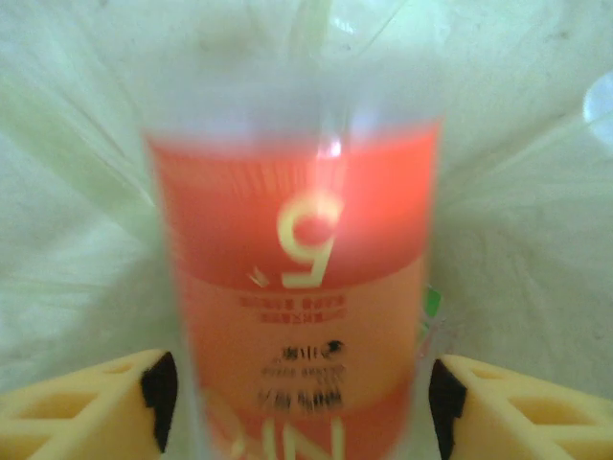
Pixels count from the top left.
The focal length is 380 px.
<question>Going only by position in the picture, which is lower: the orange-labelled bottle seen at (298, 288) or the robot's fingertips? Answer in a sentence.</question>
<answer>In the picture, the robot's fingertips appear lower than the orange-labelled bottle seen at (298, 288).</answer>
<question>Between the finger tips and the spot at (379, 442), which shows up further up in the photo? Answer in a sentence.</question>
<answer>In the photo, the finger tips appear further up.</answer>
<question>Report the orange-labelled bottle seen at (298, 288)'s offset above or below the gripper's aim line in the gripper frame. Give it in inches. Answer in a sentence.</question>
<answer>In the gripper's frame, the orange-labelled bottle seen at (298, 288) sits relative to its pointing line, up or down, at 1.3 inches up.</answer>
